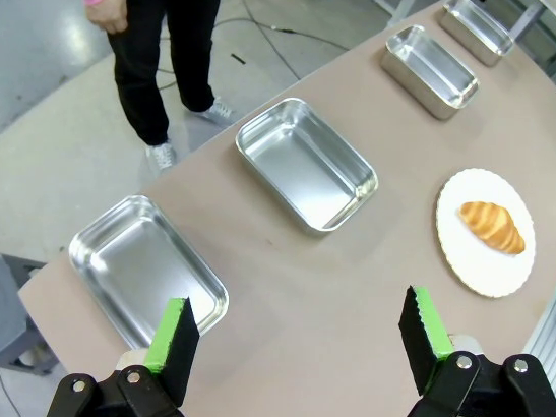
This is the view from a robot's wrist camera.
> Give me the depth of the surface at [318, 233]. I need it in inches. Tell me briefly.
In camera coordinates, the surface at [318, 233] has a depth of 18.6 in.
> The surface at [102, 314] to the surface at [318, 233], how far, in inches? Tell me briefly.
Taking depth into account, the surface at [102, 314] and the surface at [318, 233] are 11.8 in apart.
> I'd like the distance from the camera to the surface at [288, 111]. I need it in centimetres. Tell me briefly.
Looking through the camera, the surface at [288, 111] is about 53.1 cm away.
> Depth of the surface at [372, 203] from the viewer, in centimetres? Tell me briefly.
The surface at [372, 203] lies at roughly 54.3 cm from the camera.
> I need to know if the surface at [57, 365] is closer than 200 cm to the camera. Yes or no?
yes
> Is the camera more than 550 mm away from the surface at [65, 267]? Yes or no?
no
